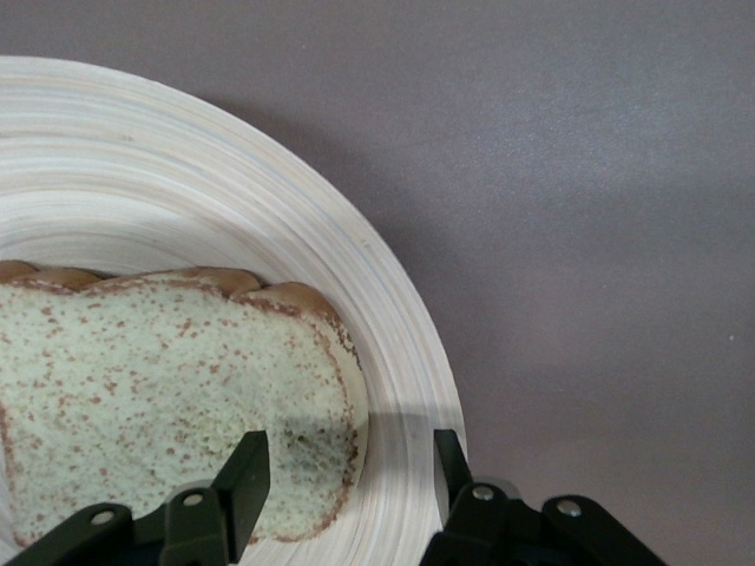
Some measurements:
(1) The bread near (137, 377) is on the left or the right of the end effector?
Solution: left
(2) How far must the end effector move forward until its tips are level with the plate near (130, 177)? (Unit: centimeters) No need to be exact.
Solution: 1
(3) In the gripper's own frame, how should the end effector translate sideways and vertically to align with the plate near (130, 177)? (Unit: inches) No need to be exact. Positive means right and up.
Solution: (-3, 4)
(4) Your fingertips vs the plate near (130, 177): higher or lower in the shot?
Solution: lower
